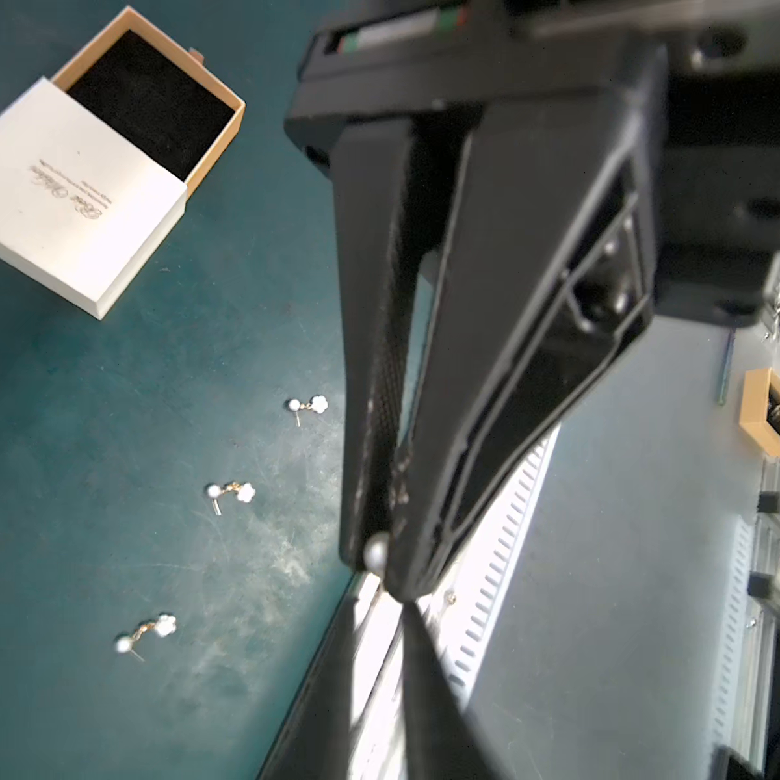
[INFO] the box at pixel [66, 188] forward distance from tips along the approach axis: 21 centimetres
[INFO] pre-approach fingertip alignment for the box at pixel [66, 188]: Left 18 centimetres, up 7 centimetres
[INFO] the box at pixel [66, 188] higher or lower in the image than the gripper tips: Higher
